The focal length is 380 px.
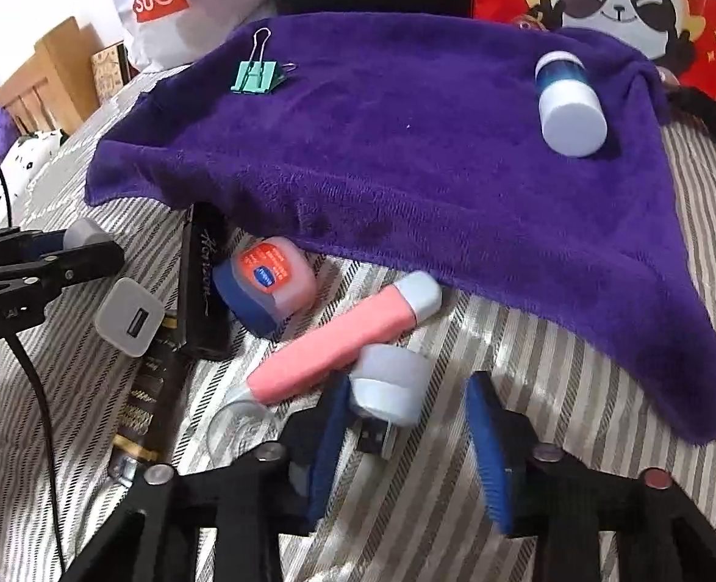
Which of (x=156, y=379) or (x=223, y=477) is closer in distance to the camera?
(x=223, y=477)

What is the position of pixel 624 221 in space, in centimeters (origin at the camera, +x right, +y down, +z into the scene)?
(11.7, -3.1, 13.4)

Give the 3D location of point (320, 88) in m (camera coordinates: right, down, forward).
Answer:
(-0.031, -0.144, 0.240)

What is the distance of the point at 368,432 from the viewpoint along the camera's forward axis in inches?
4.52

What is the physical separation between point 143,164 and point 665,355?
0.262m

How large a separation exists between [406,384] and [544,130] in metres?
0.146

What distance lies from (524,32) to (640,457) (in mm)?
268

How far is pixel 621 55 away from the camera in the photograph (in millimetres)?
167

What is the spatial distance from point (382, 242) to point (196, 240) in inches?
3.35

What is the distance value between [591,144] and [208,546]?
0.247m

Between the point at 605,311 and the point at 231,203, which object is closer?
the point at 605,311

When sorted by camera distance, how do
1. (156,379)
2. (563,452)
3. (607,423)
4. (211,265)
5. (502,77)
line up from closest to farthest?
(563,452) < (607,423) < (156,379) < (211,265) < (502,77)

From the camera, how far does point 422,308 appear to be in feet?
0.426

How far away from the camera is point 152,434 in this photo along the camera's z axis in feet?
0.401

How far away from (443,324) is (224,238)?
0.111 metres

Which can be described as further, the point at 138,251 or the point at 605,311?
the point at 138,251

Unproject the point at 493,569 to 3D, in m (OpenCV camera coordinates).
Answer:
(0.038, 0.088, 0.087)

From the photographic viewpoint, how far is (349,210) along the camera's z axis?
13.4 cm

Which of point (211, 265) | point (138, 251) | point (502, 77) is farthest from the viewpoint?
point (502, 77)

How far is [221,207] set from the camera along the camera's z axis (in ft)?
0.563

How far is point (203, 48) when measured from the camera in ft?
1.094

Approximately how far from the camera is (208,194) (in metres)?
0.168

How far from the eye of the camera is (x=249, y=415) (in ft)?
0.423
